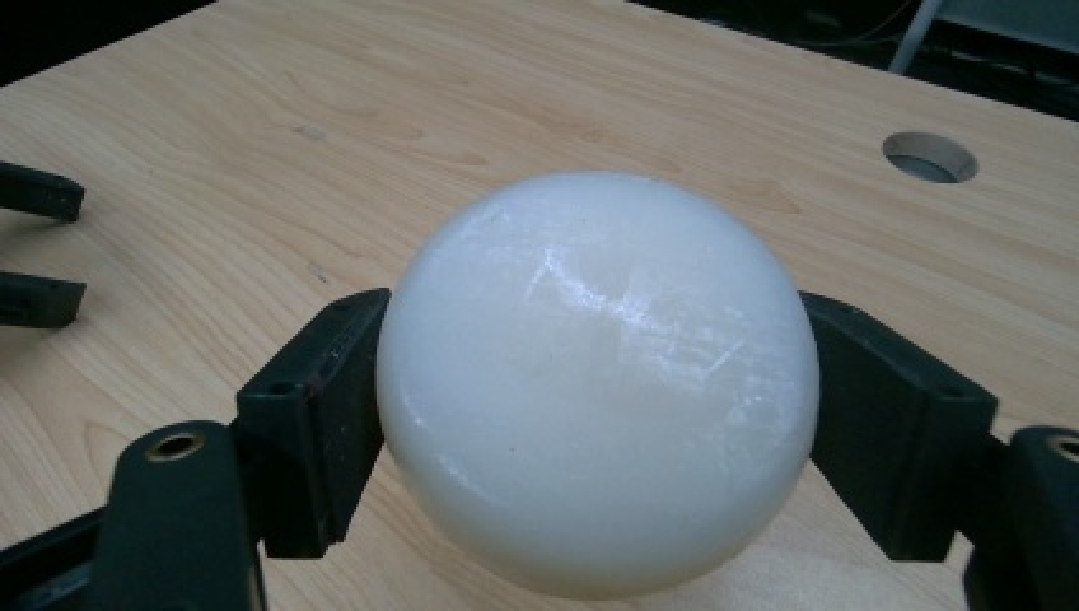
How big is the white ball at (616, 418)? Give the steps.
Real span ≈ 6.2 cm
Opposite edges: (502, 189), (694, 574)
Span in the image = √((694 - 502)² + (574 - 189)²) = 430 px
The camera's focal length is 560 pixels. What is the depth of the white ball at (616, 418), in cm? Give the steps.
Depth = focal length · real span / span in the image = 560 · 6.2 / 430 = 8.1 cm
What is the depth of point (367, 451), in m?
0.08
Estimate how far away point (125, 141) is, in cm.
34.7
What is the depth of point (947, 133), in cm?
33.0
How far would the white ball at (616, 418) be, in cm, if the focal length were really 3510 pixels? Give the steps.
Depth = focal length · real span / span in the image = 3510 · 6.2 / 430 = 50.6 cm
